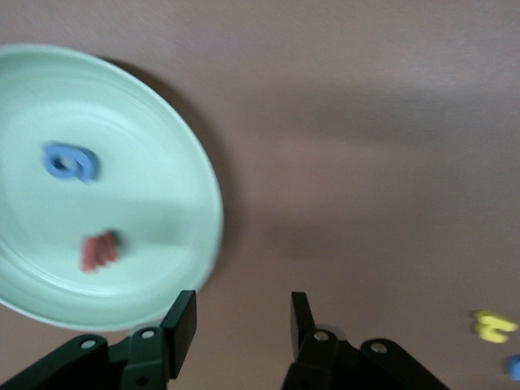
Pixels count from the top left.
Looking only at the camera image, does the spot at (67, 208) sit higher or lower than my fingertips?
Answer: Higher.
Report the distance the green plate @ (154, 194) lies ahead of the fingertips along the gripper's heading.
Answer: 6.7 cm.
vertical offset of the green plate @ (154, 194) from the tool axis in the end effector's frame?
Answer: Up by 5.9 cm.
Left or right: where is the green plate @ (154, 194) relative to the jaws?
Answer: Left.
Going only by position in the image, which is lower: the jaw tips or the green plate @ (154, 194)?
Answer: The jaw tips.
